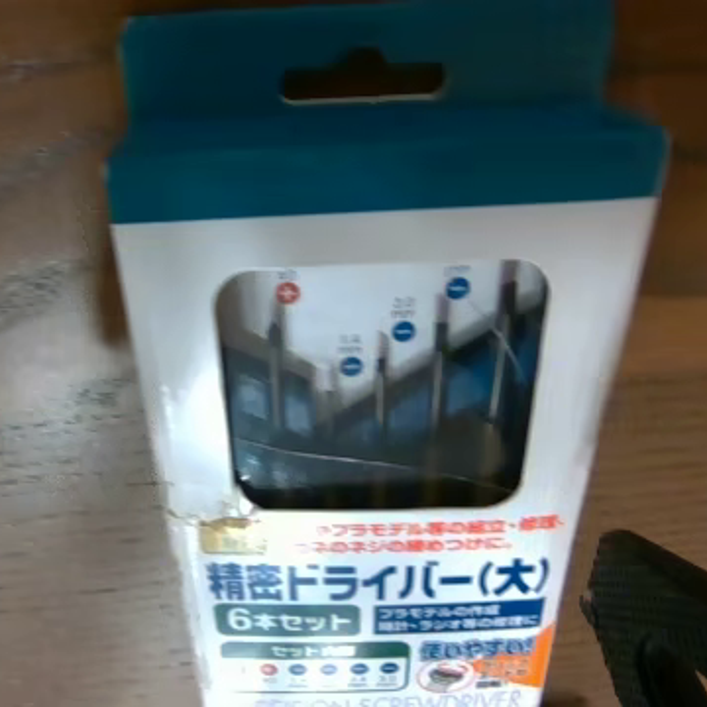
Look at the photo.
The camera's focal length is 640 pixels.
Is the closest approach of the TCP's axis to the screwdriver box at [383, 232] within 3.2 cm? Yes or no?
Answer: No.
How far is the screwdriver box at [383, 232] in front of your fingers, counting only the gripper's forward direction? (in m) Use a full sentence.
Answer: In the gripper's forward direction, the gap from the tips to the screwdriver box at [383, 232] measures 0.015 m.
